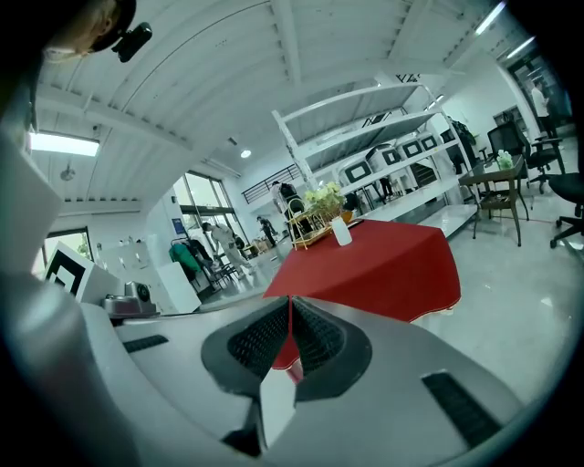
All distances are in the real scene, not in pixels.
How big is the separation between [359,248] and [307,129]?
4.992 feet

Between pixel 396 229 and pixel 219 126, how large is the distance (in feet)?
7.989

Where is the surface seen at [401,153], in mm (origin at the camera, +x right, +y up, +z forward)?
(1099, 782, 1077)

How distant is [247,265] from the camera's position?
3396mm

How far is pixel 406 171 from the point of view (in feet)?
9.517

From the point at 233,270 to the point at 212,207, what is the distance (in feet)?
9.630

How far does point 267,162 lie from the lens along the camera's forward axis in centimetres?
569.7

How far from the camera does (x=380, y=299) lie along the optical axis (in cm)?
30.8

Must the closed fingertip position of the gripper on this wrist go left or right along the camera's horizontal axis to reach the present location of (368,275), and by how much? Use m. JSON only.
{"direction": "right", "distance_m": 0.197}

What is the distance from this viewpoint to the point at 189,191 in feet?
13.313

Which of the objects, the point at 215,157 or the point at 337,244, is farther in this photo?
the point at 215,157

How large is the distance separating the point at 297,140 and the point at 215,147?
53.45 inches

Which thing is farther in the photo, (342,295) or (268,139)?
(268,139)

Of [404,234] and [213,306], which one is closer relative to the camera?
[404,234]

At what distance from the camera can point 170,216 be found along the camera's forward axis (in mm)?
2807

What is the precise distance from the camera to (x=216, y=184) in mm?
5696

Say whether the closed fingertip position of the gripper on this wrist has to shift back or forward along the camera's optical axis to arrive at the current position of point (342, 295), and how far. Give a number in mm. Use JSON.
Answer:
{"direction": "forward", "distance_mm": 218}

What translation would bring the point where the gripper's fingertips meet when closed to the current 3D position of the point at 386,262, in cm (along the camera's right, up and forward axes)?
(24.3, -2.7, 19.8)

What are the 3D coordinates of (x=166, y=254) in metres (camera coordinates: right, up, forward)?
(-2.745, -0.529, 2.365)

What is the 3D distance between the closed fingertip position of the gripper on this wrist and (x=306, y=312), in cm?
2.3

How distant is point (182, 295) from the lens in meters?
2.019

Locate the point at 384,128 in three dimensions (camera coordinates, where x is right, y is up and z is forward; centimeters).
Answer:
(89.1, 99.5, 100.4)

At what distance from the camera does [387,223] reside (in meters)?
0.554

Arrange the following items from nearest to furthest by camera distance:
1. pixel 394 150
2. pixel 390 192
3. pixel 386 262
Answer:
pixel 386 262 → pixel 394 150 → pixel 390 192

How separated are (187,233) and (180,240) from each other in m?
0.433

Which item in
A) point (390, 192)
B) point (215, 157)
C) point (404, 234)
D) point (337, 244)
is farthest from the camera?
point (215, 157)

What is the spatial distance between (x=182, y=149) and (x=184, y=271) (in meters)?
2.431
